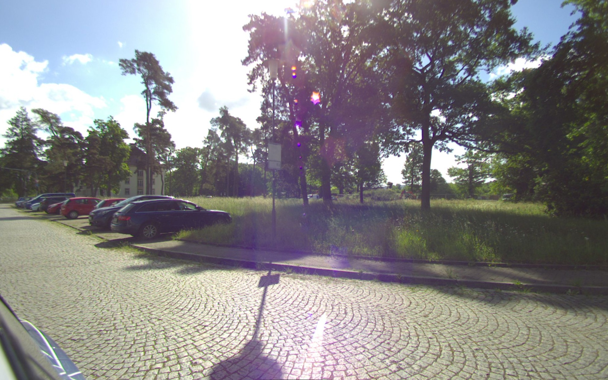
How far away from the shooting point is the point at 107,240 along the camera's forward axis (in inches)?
466

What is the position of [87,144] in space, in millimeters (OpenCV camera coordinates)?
(-41893, -8454, 62460)

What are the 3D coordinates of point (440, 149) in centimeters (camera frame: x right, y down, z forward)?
(1217, -325, 2712)

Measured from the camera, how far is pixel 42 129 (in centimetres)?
6582

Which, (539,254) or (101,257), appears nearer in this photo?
(539,254)

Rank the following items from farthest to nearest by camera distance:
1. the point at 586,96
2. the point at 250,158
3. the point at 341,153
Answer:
the point at 250,158
the point at 341,153
the point at 586,96

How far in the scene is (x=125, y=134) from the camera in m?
73.2

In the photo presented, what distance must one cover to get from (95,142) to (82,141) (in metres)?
2.71

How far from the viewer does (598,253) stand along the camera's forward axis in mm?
6813

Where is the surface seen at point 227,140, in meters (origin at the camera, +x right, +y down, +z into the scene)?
(-15.74, -10.48, 69.73)

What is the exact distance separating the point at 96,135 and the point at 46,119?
37.6 ft

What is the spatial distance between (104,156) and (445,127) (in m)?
70.8

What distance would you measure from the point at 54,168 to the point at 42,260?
80427 millimetres

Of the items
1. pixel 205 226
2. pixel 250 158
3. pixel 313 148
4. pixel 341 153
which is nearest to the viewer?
pixel 205 226

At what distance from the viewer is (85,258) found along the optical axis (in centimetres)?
789

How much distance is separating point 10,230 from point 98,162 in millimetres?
53886

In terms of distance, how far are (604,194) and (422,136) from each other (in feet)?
34.3

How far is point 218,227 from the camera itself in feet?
35.8

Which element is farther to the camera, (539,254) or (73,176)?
(73,176)

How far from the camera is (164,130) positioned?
226ft

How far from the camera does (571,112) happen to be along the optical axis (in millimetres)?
12747

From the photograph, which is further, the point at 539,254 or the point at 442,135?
the point at 442,135

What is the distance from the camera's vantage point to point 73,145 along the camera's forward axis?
57006 mm
